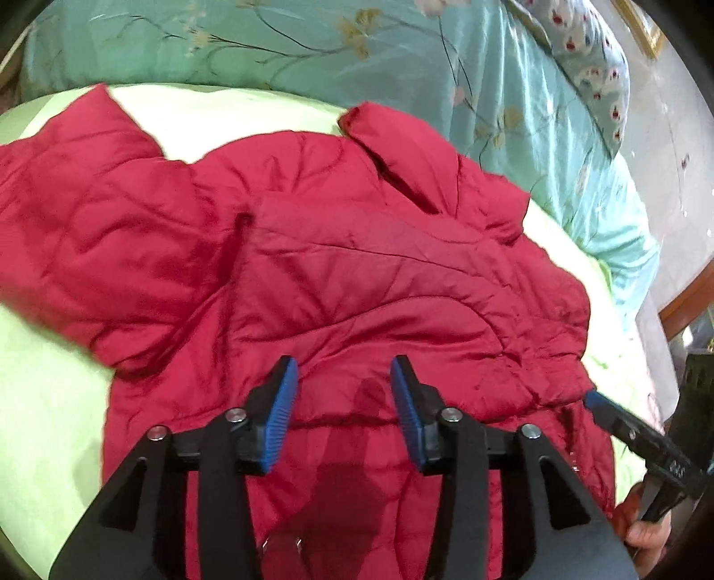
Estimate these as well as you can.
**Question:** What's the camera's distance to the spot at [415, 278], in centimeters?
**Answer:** 15.9 centimeters

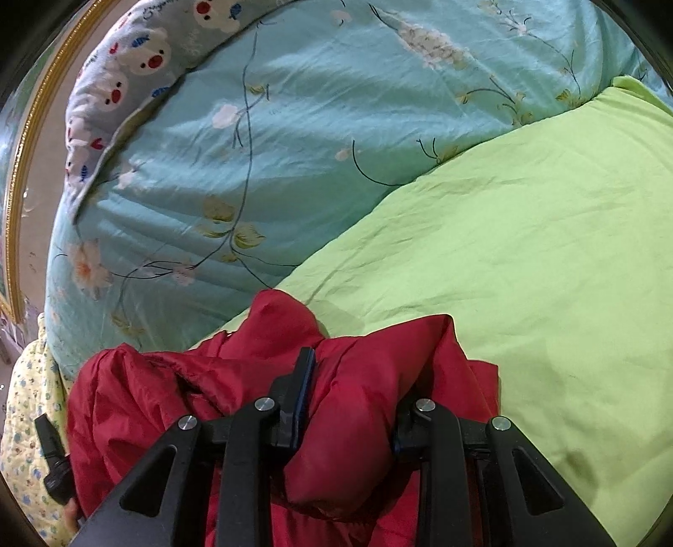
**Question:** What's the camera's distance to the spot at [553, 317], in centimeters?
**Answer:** 12.3 centimeters

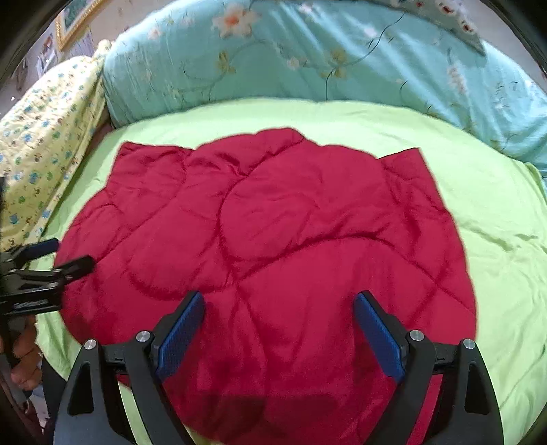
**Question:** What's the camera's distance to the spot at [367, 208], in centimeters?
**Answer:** 14.3 centimeters

